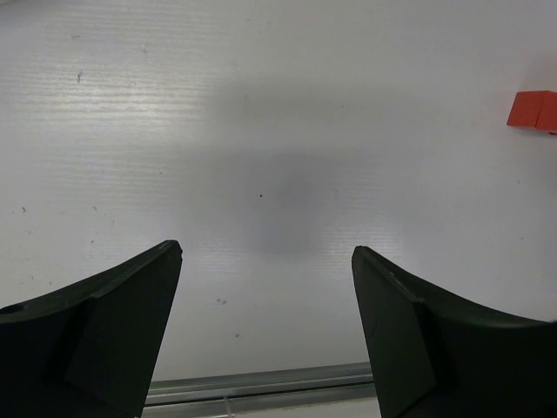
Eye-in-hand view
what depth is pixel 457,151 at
12.1 in.

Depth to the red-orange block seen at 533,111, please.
11.4 in.

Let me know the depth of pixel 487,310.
3.1 in.

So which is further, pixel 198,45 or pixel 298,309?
Pixel 298,309.

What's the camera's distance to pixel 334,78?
10.7 in.

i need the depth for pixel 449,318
2.7 in.

